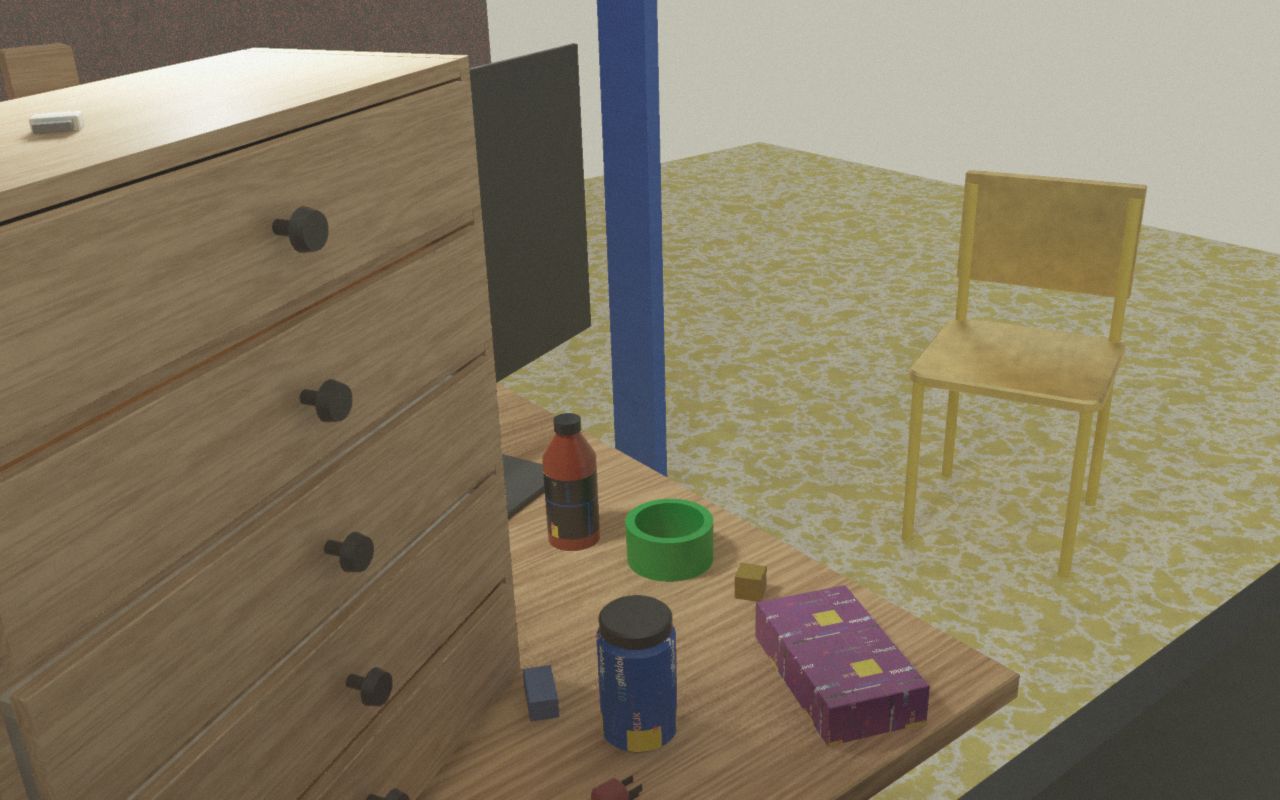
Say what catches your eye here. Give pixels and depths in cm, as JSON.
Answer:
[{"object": "bottle", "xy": [571, 487], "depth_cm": 128.5}, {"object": "plug", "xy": [56, 122], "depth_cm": 65.8}]

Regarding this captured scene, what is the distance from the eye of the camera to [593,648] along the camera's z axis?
3.785ft

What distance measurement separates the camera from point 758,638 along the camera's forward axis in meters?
1.15

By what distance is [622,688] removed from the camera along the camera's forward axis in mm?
984

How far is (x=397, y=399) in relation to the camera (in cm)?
84.8

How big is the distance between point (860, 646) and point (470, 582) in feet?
1.19

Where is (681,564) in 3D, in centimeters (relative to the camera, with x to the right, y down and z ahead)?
(4.4, 17.4, 124.9)

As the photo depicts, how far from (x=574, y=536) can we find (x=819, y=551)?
1.71 meters

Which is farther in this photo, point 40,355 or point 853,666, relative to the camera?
point 853,666

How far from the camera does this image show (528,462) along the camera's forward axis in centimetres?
149.7

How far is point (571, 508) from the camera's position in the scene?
1.30 metres

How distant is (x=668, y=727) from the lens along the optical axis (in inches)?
39.86

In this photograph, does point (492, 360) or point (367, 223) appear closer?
point (367, 223)

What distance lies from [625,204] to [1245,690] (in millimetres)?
2222

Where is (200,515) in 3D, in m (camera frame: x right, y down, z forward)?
(-0.252, 0.066, 0.676)

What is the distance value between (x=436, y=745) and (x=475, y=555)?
0.16 metres

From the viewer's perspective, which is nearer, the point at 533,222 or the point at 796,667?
the point at 796,667

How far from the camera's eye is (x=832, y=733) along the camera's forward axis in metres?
1.01
